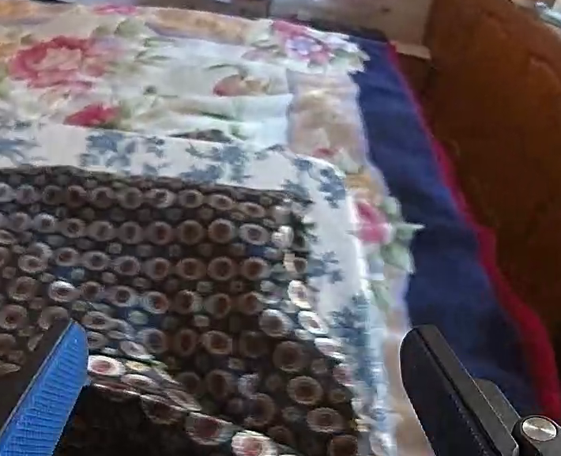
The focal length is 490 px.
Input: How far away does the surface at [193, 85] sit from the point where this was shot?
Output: approximately 1008mm
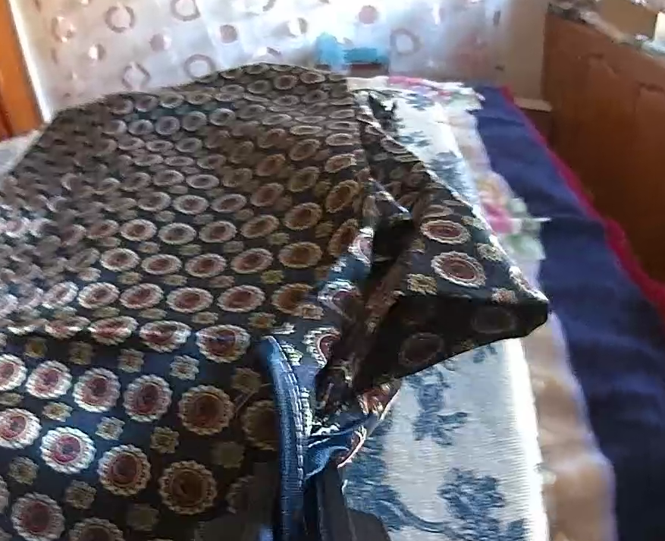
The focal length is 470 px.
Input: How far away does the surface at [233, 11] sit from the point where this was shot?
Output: approximately 1828mm
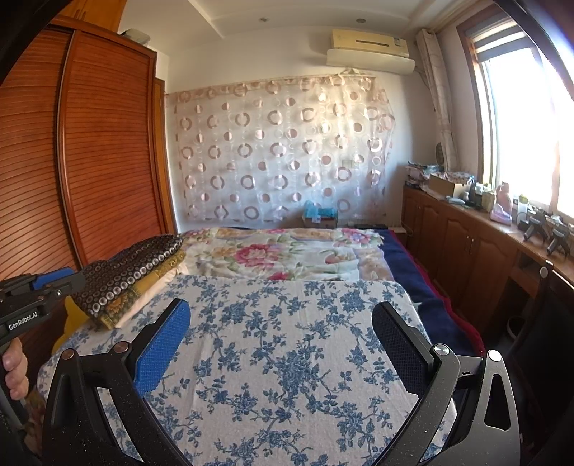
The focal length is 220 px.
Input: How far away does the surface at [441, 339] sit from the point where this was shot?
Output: approximately 523mm
